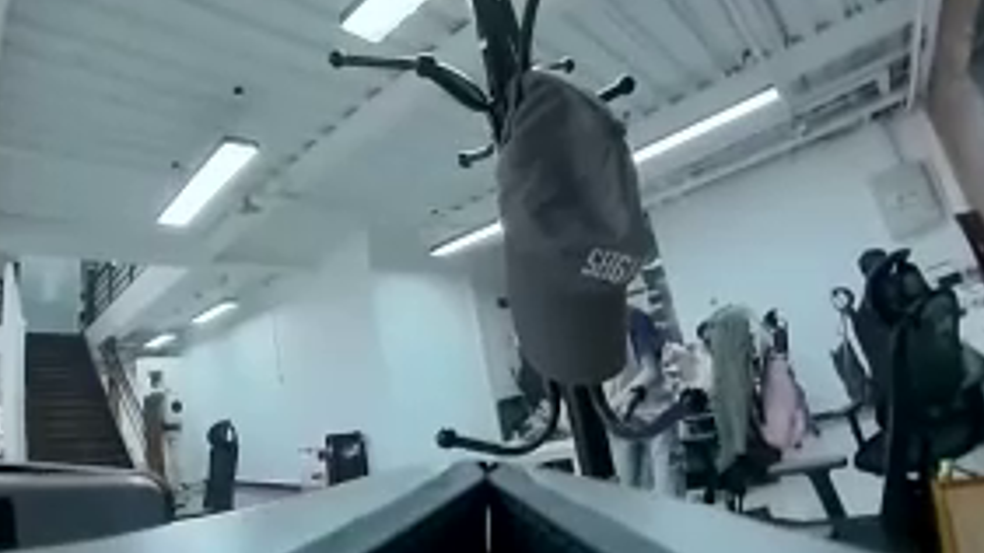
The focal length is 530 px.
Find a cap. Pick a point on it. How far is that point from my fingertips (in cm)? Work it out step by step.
Where the fingertips would meet: at (443, 462), depth ≈ 10.7 cm
Cap: at (576, 232), depth ≈ 40.8 cm
Forward = object depth − fingertip depth = 40.8 − 10.7 = 30.1 cm
Right of the fingertips ≈ 8.5 cm
Down from the fingertips ≈ -3.9 cm
Total distance = √(forward² + right² + down²) = √(30.1² + 8.5² + (-3.9)²) = 31.5 cm
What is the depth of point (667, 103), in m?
4.002
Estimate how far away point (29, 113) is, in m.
2.469
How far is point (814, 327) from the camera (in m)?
4.192
